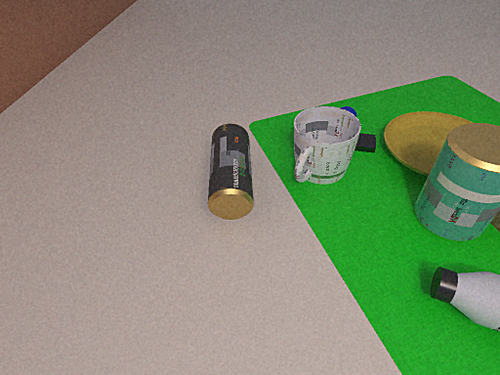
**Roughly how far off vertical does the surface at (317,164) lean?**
5°

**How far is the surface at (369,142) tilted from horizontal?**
1°

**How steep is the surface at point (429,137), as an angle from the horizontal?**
0°

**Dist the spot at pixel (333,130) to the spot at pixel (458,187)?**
17.9 cm

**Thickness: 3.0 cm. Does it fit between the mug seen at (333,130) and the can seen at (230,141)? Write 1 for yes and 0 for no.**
1

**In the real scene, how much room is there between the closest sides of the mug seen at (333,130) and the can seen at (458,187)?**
8.7 cm

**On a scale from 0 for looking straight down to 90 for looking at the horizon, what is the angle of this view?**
45°

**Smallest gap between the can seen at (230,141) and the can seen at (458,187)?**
19.1 cm

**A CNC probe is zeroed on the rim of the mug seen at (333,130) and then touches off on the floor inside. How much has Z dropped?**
6.8 cm

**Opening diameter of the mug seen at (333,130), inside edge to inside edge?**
7.8 cm

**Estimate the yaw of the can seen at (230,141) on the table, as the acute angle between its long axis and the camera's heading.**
0°

